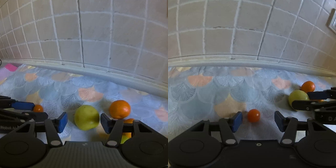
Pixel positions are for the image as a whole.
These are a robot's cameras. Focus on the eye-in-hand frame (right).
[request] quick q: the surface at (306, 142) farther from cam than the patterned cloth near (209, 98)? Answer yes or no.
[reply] No
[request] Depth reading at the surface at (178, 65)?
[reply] 0.200 meters
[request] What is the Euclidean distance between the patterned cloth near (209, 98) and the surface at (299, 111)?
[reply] 0.188 meters
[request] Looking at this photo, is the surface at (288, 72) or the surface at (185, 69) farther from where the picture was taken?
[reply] The surface at (288, 72)
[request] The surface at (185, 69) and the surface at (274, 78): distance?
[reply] 0.230 meters
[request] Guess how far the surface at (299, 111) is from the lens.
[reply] 0.191 meters
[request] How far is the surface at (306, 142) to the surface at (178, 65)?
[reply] 0.296 meters
